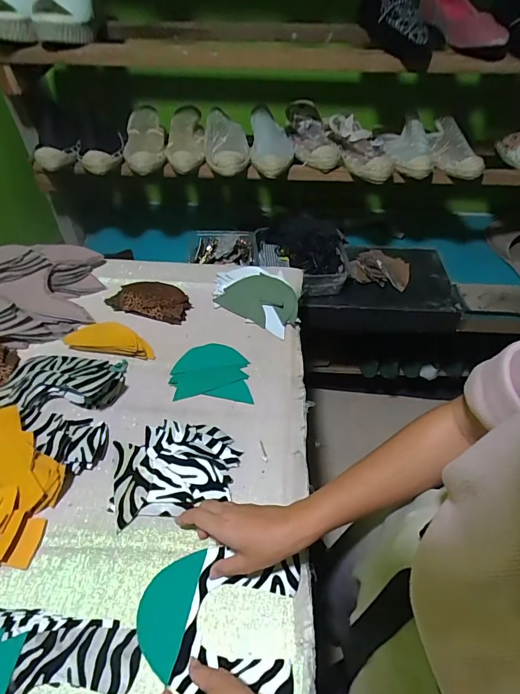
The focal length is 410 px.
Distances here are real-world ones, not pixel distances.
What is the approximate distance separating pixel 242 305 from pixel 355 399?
0.905m

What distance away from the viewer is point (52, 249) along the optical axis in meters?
0.705

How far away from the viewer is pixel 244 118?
1.038 m

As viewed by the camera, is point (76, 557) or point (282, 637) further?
point (76, 557)

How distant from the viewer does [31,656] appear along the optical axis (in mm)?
388

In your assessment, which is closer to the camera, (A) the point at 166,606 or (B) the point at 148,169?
(A) the point at 166,606

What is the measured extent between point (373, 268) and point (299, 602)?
734 millimetres

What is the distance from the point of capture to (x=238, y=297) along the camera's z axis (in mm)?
717

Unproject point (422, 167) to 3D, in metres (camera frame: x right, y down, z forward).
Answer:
(0.312, -0.345, 0.783)

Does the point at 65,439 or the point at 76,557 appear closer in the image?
the point at 76,557

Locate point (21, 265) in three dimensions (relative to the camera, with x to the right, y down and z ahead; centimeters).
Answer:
(-39.8, -13.6, 67.9)

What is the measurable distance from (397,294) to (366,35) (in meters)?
0.509

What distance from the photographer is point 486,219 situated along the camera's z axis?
1.235m

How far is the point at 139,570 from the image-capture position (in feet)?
1.479

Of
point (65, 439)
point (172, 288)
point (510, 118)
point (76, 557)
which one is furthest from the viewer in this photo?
point (510, 118)

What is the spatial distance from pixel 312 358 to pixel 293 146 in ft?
1.949

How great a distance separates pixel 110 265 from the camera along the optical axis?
0.752m

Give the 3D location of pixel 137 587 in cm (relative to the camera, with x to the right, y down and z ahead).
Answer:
(-13.3, 26.1, 44.0)

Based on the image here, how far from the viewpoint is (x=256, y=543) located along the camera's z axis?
1.347 feet

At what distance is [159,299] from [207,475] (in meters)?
0.332

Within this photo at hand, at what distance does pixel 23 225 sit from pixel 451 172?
0.901 meters

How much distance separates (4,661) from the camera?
38.4 centimetres

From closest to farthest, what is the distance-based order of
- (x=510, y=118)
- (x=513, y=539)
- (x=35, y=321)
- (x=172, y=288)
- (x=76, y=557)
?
(x=513, y=539) < (x=76, y=557) < (x=35, y=321) < (x=172, y=288) < (x=510, y=118)
